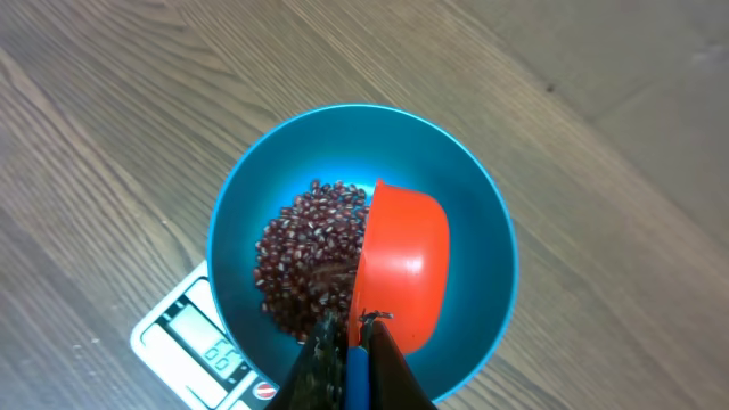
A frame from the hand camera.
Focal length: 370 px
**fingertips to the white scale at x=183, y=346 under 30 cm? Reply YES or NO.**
YES

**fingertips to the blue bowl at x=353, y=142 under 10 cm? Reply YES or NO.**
NO

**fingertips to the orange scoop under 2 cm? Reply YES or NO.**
NO

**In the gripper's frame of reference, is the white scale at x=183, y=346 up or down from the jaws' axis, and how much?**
down: 11.2 cm

